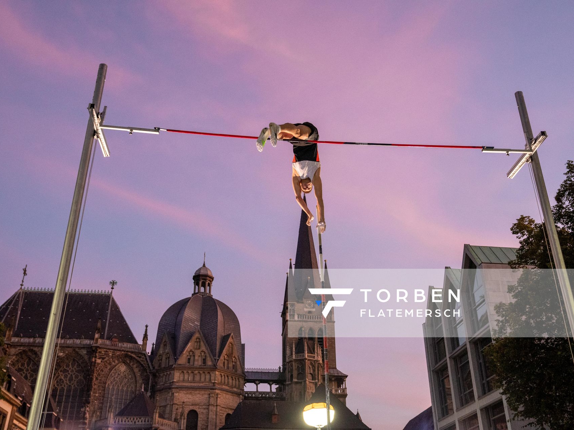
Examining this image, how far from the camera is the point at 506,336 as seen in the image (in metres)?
16.8

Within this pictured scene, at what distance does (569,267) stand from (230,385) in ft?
150

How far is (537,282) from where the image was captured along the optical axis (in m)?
16.3

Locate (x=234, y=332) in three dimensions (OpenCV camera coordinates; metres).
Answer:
(-5.79, 12.97, 60.32)

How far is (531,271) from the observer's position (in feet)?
54.3

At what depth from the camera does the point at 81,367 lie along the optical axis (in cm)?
5100

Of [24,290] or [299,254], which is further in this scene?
[299,254]

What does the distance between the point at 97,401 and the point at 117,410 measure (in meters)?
2.04

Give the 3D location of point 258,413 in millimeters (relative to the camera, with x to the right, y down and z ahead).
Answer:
(-2517, 17275, 47566)

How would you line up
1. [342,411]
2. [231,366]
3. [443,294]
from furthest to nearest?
[231,366], [342,411], [443,294]

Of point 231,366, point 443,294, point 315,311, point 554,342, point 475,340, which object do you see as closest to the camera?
point 554,342

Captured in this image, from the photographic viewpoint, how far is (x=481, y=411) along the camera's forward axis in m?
27.9

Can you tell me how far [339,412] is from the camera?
4759cm

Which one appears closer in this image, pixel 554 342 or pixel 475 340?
pixel 554 342

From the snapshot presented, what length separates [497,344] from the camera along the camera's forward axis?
16740 mm

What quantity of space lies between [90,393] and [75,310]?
10.9 meters

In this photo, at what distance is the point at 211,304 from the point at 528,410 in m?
48.6

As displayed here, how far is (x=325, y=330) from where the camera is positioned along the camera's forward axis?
722 centimetres

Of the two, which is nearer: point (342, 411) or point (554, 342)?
point (554, 342)

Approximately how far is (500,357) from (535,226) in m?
4.29

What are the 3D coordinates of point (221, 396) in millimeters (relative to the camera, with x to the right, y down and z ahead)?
(-6489, 17950, 54103)

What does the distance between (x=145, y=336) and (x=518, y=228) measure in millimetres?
44803

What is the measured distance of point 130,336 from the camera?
184 feet
